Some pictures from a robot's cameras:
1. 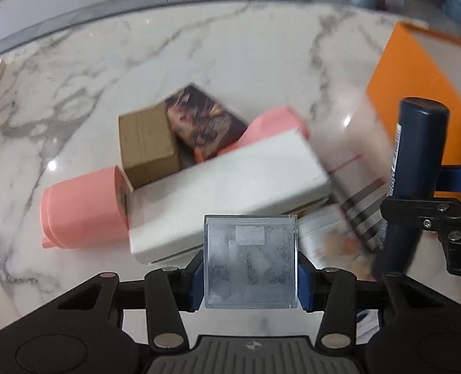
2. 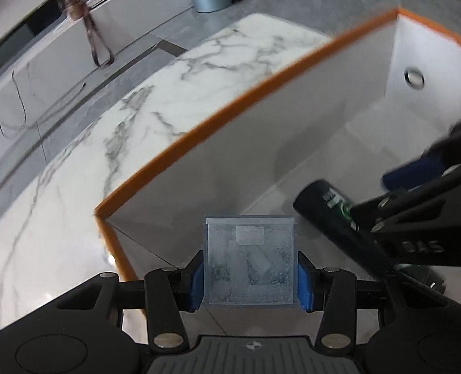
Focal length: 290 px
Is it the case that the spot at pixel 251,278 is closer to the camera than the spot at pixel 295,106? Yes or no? Yes.
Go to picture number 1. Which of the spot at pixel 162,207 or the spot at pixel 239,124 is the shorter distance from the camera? The spot at pixel 162,207.
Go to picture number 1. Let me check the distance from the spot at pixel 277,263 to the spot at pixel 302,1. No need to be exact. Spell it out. One hundred sixty-two centimetres.
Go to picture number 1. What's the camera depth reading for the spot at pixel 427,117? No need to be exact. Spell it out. Twelve centimetres.
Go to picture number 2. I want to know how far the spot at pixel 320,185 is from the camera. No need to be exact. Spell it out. Twenty-one centimetres.
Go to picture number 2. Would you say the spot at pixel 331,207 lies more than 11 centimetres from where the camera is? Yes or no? Yes.
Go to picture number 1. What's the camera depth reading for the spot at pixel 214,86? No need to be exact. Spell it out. Thirty-three centimetres.
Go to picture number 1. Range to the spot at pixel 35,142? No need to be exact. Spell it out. Twenty-nine centimetres.
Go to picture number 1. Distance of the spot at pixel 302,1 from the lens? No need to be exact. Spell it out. One hundred thirty centimetres.
